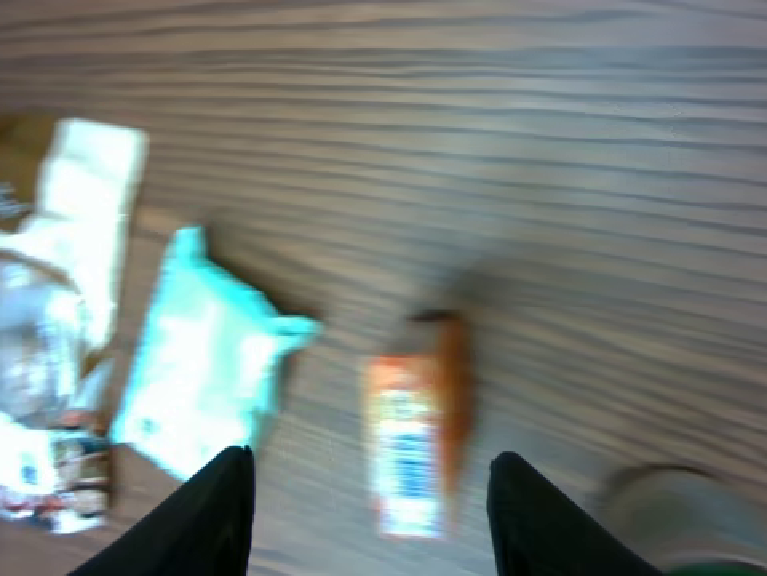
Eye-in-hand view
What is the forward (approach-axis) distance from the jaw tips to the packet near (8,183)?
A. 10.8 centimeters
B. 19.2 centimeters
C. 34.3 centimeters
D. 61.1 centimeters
B
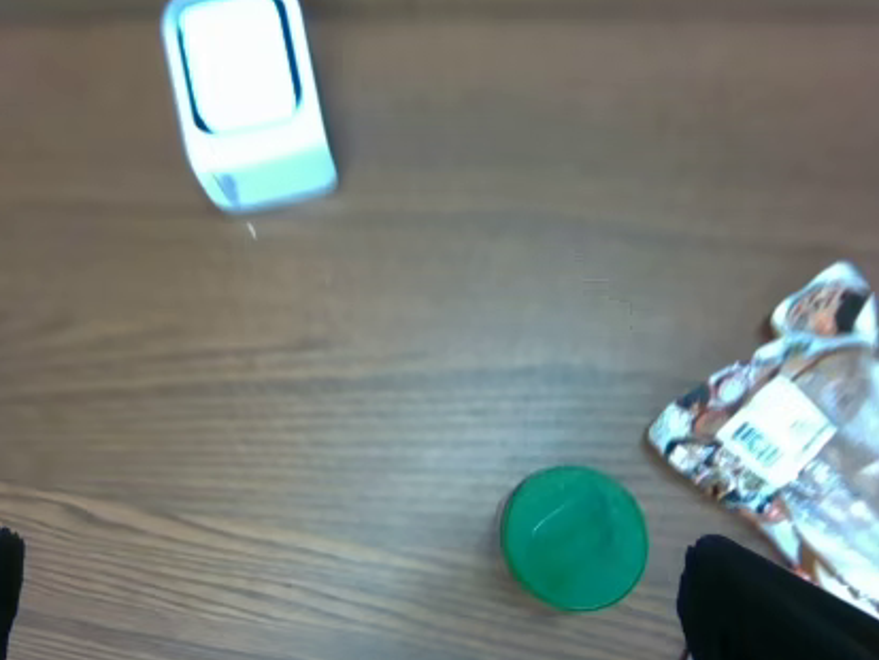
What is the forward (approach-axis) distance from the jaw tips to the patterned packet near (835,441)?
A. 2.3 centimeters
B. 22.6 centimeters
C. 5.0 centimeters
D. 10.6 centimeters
B
